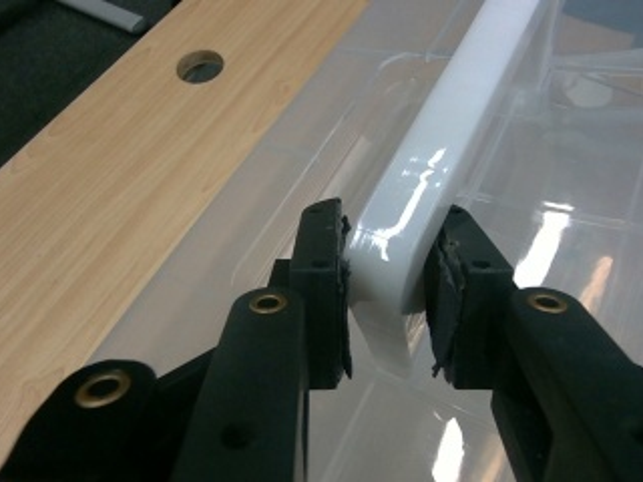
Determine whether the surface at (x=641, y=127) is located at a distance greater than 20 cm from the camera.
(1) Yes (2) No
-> 1
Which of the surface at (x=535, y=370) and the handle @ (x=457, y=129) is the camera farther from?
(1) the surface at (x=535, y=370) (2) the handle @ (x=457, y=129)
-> 2
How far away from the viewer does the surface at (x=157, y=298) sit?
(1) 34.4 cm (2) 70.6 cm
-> 1
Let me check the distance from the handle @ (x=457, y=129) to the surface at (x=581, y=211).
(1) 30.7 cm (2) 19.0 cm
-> 1
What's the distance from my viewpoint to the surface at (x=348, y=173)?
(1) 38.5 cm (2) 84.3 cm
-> 1
